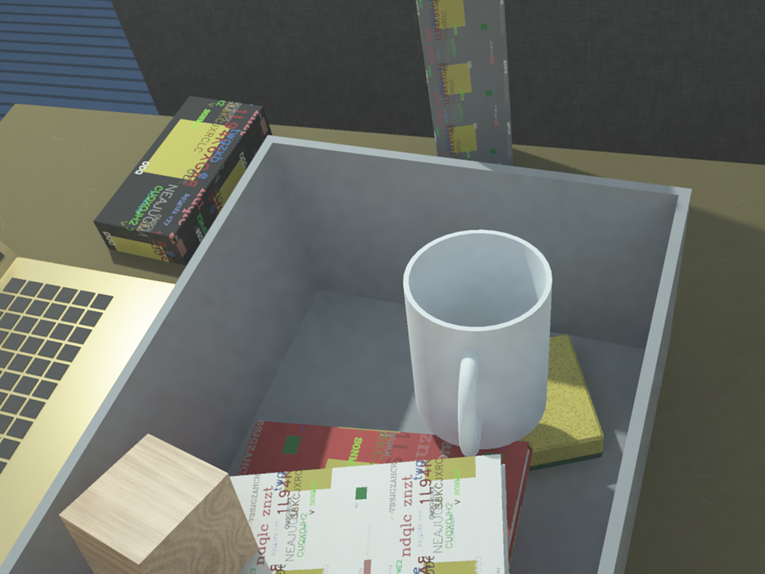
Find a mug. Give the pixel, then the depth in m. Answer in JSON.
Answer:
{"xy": [497, 354], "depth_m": 0.514}

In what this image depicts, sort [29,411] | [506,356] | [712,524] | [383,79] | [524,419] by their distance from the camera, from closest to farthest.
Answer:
1. [506,356]
2. [524,419]
3. [712,524]
4. [29,411]
5. [383,79]

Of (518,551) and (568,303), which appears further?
(568,303)

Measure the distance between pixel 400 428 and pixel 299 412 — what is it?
0.082 meters

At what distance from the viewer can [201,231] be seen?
85.1 cm

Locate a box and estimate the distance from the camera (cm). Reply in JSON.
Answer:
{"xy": [184, 180], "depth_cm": 85.7}

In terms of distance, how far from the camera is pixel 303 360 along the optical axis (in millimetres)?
744

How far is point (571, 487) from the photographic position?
637 millimetres

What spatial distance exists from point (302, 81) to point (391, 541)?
85.0 centimetres

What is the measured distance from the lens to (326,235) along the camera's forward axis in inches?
28.75

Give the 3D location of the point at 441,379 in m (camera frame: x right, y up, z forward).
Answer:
(0.035, -0.054, 0.539)

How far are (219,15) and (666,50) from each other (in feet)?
1.827

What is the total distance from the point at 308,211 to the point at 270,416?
0.536ft

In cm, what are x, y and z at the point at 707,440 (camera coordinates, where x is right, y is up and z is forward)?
(23.1, -10.9, 64.8)

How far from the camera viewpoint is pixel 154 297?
80.3cm

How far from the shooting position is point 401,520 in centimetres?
49.4

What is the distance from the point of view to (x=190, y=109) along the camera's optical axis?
0.927 m

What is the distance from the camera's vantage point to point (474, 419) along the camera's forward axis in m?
0.501

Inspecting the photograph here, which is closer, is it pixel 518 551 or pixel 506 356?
pixel 506 356
